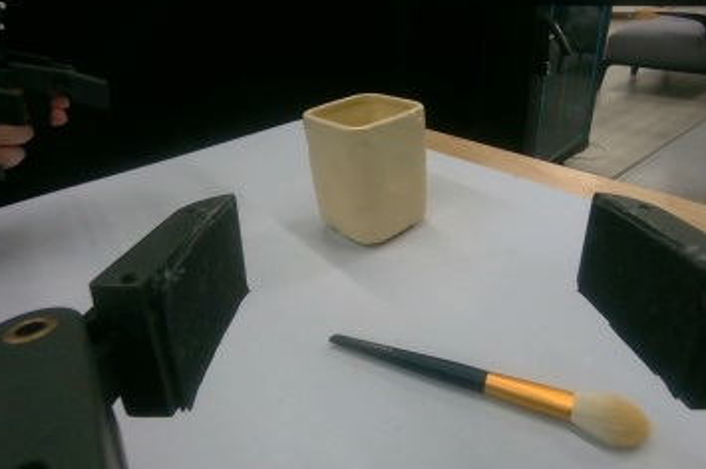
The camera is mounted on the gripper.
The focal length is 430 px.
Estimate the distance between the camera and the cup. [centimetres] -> 32.2 cm from the camera.
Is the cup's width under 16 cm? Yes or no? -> yes
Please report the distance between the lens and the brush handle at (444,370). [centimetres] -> It's about 25.0 cm away.
